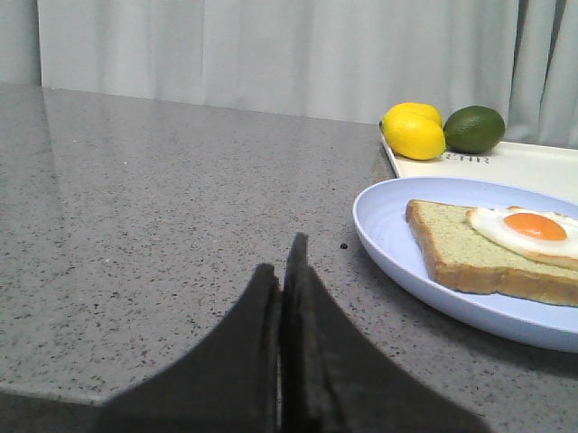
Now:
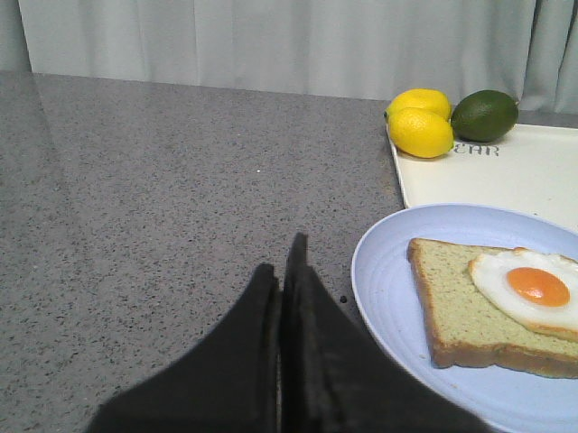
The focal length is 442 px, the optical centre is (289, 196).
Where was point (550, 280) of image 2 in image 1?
[547, 222]
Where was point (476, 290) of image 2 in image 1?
[475, 233]
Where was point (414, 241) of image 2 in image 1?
[412, 201]
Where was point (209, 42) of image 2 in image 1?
[214, 64]
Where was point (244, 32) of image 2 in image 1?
[248, 55]
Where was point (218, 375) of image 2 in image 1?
on the gripper
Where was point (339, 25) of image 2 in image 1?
[336, 52]
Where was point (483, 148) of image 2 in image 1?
[473, 157]
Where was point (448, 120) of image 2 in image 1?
[440, 126]
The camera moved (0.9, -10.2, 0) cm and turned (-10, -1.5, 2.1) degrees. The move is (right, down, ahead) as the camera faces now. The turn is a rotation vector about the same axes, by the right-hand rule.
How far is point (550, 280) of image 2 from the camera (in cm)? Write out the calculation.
Same point in image 1: (547, 222)
Lens distortion: small
Without the rotation = (547, 222) rotated by (10, 1.5, -2.1) degrees = (564, 134)
Disparity in y = 134 - 280 = -146 px
Pixels from centre = 134 - 196 = -62 px
Depth = (focal length * move down - pixels from centre * move ahead) / disparity = (442 * (-10.2) - (-62) * 0) / (-146) = (-4508.4 - 0) / (-146) = -4508.4 / (-146) = 30.9 cm
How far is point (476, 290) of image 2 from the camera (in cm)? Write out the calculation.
Same point in image 1: (475, 233)
Lens distortion: small
Without the rotation = (475, 233) rotated by (10, 1.5, -2.1) degrees = (489, 148)
Disparity in y = 148 - 290 = -142 px
Pixels from centre = 148 - 196 = -48 px
Depth = (focal length * move down - pixels from centre * move ahead) / disparity = (442 * (-10.2) - (-48) * 0) / (-142) = (-4508.4 - 0) / (-142) = -4508.4 / (-142) = 31.7 cm
